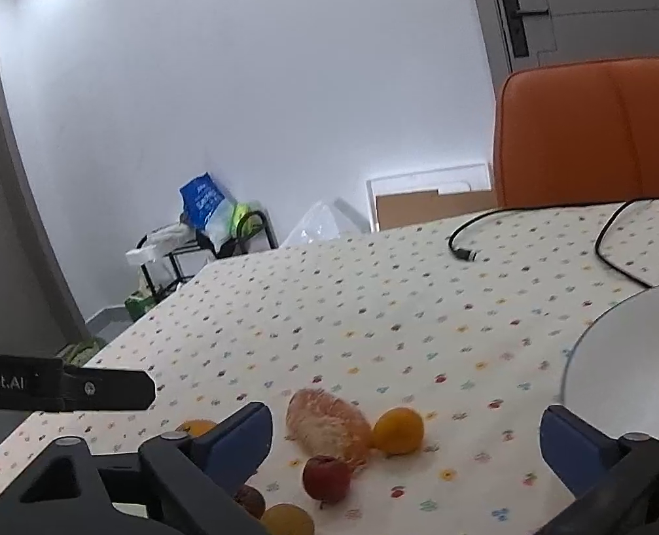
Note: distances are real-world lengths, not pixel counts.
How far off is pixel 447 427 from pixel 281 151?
1.782 metres

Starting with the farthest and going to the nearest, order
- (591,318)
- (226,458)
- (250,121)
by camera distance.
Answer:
(250,121) → (591,318) → (226,458)

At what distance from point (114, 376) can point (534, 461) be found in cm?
19.6

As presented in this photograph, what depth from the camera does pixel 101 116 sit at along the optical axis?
216.5cm

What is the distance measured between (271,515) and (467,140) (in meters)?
1.637

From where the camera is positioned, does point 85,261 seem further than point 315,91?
Yes

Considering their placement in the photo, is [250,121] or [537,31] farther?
[250,121]

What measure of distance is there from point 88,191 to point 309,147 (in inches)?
52.73

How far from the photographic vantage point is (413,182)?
69.32 inches

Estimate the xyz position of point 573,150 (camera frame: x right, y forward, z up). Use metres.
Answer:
(0.310, 0.564, 0.157)

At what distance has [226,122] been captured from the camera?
1.953m

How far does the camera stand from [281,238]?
6.851ft

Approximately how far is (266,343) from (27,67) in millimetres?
2765

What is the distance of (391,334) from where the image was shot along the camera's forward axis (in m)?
0.357

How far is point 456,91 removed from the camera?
1.586m

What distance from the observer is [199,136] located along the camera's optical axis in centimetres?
202.4

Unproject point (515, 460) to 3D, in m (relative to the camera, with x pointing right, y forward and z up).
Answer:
(0.087, 0.209, -0.093)

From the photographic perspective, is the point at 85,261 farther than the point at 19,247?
Yes

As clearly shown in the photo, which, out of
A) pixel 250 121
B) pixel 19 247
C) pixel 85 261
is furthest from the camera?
pixel 85 261

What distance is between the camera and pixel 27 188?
7.743 ft

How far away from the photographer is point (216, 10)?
5.741 ft

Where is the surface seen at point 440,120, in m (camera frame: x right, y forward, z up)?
(0.382, 1.652, 0.528)

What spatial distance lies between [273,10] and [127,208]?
1236 mm
